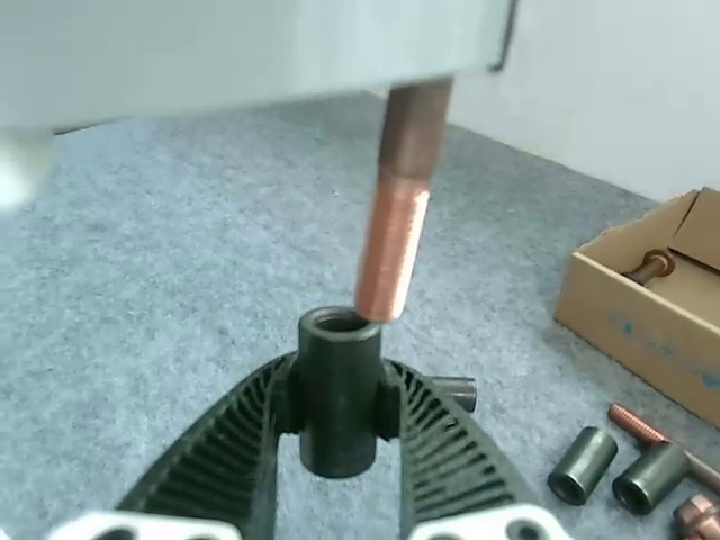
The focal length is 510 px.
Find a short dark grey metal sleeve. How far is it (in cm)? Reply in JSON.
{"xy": [576, 477], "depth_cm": 22.0}
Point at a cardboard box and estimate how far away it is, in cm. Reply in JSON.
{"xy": [658, 326], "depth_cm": 26.6}
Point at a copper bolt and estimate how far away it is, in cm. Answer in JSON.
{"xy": [413, 129], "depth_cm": 7.7}
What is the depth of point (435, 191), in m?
0.468
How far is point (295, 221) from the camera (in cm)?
42.1
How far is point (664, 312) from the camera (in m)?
0.261
